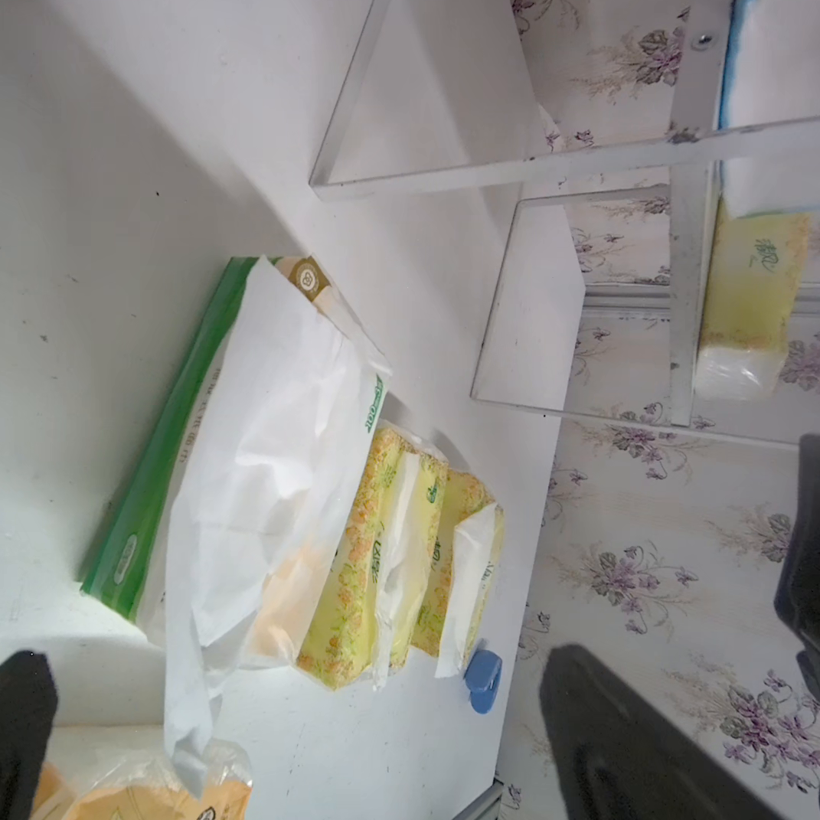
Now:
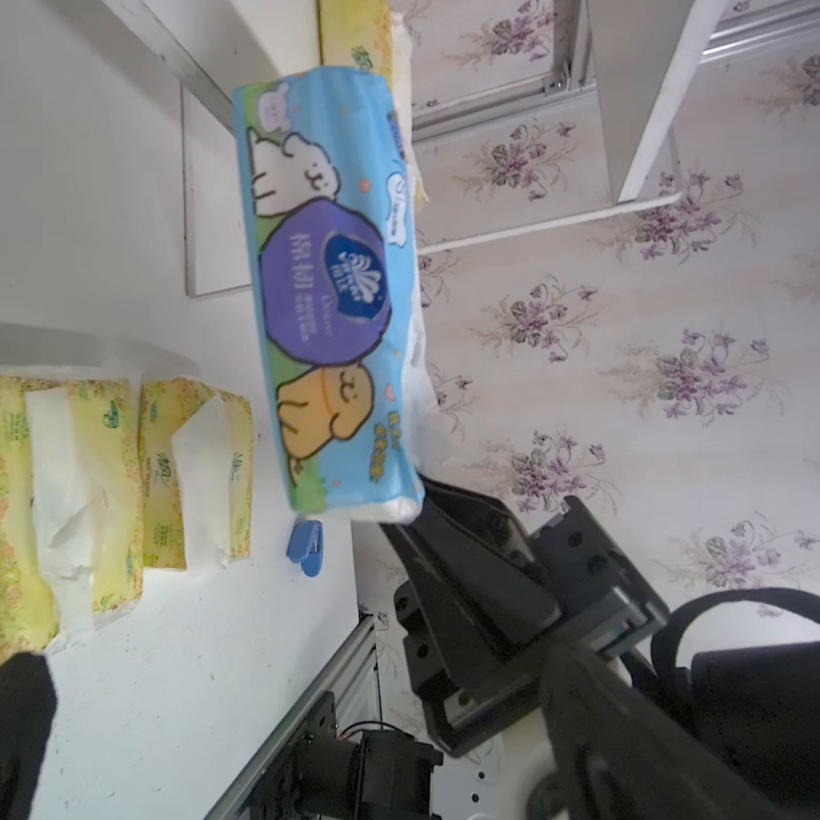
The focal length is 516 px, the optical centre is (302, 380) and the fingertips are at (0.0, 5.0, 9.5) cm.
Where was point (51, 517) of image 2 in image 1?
[386, 563]
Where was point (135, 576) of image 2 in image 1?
[407, 645]
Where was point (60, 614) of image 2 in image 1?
[377, 654]
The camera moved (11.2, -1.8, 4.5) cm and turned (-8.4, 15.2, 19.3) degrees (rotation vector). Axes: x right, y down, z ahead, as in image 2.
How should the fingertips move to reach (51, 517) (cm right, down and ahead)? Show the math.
Match in image 1: (386, 563)
Lens distortion: small
Without the rotation = (386, 563) rotated by (8.4, -15.2, -19.3) degrees = (290, 466)
Disparity in x = 290 - 51 = 239 px
Pixels from centre = 290 - 302 = -12 px
Depth = (focal length * move right - pixels from centre * move ahead) / disparity = (516 * 11.2 - (-12) * 4.5) / 239 = (5779.2 - (-54)) / 239 = 5833.2 / 239 = 24.4 cm
Right of the camera ~ -11.9 cm
Down from the camera ~ 6.1 cm
From the fingertips = (right, down, depth) - fingertips = (-11.9, 6.1, 24.4) - (0.0, 5.0, 9.5) = (-11.9, 1.1, 14.9) cm
Would closing now pinch that exact spot? no
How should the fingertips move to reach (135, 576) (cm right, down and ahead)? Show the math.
Match in image 1: (407, 645)
Lens distortion: small
Without the rotation = (407, 645) rotated by (8.4, -15.2, -19.3) degrees = (331, 527)
Disparity in x = 331 - 135 = 196 px
Pixels from centre = 331 - 302 = 29 px
Depth = (focal length * move right - pixels from centre * move ahead) / disparity = (516 * 11.2 - 29 * 4.5) / 196 = (5779.2 - 130.5) / 196 = 5648.7 / 196 = 28.8 cm
Right of the camera ~ -9.3 cm
Down from the camera ~ 10.3 cm
From the fingertips = (right, down, depth) - fingertips = (-9.3, 10.3, 28.8) - (0.0, 5.0, 9.5) = (-9.3, 5.3, 19.3) cm
Would closing now pinch that exact spot? no
